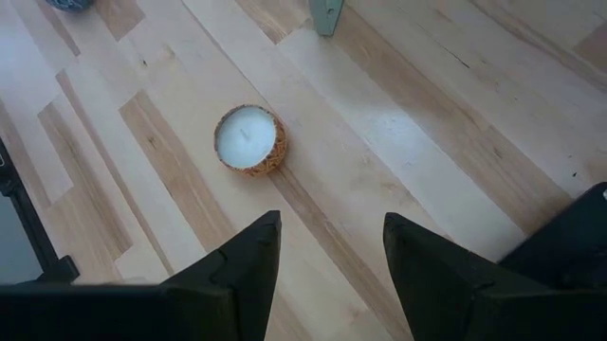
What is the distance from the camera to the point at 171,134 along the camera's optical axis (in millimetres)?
324

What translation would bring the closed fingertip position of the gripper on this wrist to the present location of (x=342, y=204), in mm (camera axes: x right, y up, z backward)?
(24, -10, -162)

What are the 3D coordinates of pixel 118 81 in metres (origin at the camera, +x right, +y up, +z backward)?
(-0.214, 0.104, -0.354)

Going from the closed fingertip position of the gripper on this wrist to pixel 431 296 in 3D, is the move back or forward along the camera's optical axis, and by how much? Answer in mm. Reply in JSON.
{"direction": "back", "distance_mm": 35}

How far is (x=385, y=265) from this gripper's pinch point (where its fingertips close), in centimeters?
16.7

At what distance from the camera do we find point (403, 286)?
8.9 cm

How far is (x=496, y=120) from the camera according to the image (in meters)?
0.255

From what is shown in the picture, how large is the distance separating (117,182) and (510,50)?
1.310 feet

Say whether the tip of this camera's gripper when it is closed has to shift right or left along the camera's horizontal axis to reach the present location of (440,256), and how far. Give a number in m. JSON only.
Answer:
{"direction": "right", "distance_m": 0.022}

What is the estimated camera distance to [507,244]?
237mm

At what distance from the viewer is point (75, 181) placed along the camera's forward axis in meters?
0.341

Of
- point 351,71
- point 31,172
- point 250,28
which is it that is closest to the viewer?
point 351,71

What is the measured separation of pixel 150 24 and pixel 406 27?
28.8cm

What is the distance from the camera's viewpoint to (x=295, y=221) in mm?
278

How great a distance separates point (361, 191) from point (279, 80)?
13.7 centimetres

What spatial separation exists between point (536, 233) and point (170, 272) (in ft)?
1.018

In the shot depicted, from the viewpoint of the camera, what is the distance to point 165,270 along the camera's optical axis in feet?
0.974

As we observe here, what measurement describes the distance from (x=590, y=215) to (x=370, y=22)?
23.6cm

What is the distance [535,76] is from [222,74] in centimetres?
28.7

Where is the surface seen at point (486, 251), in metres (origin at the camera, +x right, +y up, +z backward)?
(0.142, -0.062, -0.240)

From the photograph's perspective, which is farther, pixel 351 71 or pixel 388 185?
pixel 351 71

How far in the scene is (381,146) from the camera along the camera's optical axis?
0.895 ft

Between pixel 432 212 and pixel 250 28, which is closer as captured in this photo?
pixel 432 212

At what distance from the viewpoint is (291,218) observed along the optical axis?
27.9 centimetres

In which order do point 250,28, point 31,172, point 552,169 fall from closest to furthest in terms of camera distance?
point 552,169
point 250,28
point 31,172

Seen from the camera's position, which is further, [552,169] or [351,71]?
[351,71]

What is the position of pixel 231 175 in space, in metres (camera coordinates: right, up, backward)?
(-0.070, -0.004, -0.300)
